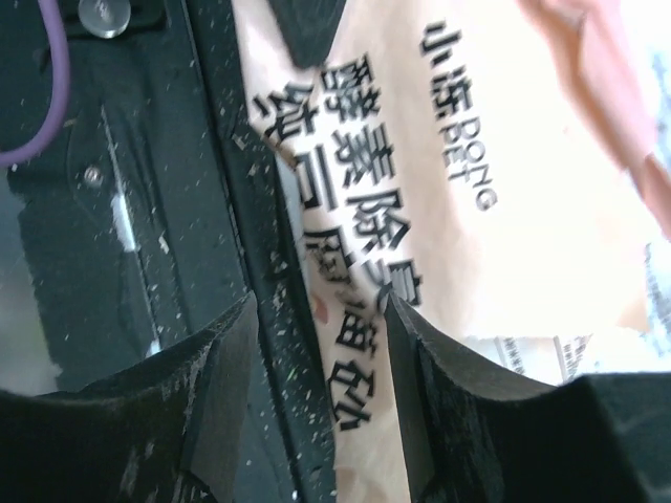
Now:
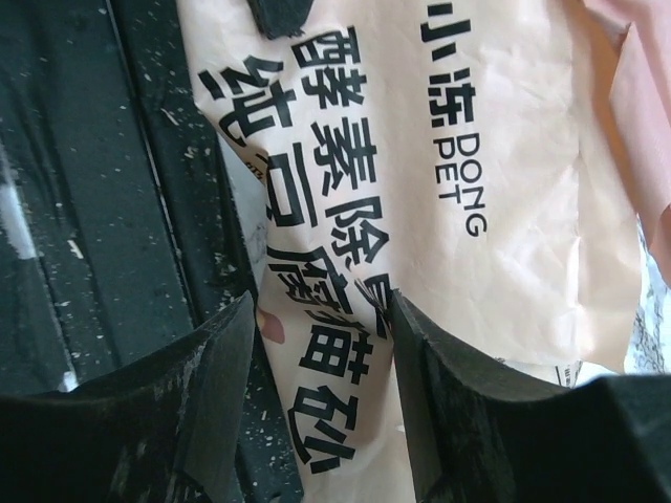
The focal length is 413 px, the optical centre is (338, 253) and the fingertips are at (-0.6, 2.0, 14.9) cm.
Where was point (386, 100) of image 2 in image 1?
[397, 107]
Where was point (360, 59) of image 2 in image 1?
[373, 78]
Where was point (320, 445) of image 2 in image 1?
[348, 408]
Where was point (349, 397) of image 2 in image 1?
[371, 370]
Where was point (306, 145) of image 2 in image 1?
[328, 148]
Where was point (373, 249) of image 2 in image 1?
[397, 236]
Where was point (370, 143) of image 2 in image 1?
[388, 144]
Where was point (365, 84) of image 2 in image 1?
[379, 97]
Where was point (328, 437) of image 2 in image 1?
[354, 402]
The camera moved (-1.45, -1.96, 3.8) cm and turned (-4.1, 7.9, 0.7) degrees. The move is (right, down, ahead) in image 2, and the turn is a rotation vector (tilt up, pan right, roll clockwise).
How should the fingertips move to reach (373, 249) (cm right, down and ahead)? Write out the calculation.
Same point in image 1: (397, 236)
Lens distortion: small
With the camera's turn undone = (397, 236) rotated by (4.1, -7.9, -0.7) degrees = (339, 206)
Shift in y = 206 − 249 = -43 px
Pixels from centre = 206 − 253 = -47 px
Depth = (focal length × move down − pixels from centre × move ahead) ÷ shift = (413 × (-1.96) − (-47) × 3.8) ÷ (-43) = (-809.48 − (-178.6)) ÷ (-43) = -630.88 ÷ (-43) = 14.7 cm
Right of the camera = (x − centre x) × depth ÷ focal length = (373 − 338) × 14.7 ÷ 413 = 1.2 cm
Down from the camera = (y − centre y) × depth ÷ focal length = (249 − 253) × 14.7 ÷ 413 = -0.1 cm
Offset = (right, down, depth) − fingertips = (1.2, -0.1, 14.7) − (-0.6, 2.0, 14.9) = (1.8, -2.1, -0.2) cm
Between the fingers? maybe
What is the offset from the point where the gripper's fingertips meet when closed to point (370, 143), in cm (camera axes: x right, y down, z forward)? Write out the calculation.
Same point in image 1: (388, 144)
Lens distortion: small
With the camera's turn undone = (388, 144) rotated by (4.1, -7.9, -0.7) degrees = (330, 112)
Shift in x = 330 − 370 = -40 px
Pixels from centre = 330 − 338 = -8 px
Depth = (focal length × move right − pixels from centre × move ahead) ÷ shift = (413 × (-1.45) − (-8) × 3.8) ÷ (-40) = (-598.85 − (-30.4)) ÷ (-40) = -568.45 ÷ (-40) = 14.2 cm
Right of the camera = (x − centre x) × depth ÷ focal length = (370 − 338) × 14.2 ÷ 413 = 1.1 cm
Down from the camera = (y − centre y) × depth ÷ focal length = (143 − 253) × 14.2 ÷ 413 = -3.8 cm
Offset = (right, down, depth) − fingertips = (1.1, -3.8, 14.2) − (-0.6, 2.0, 14.9) = (1.7, -5.8, -0.7) cm
Between the fingers? no
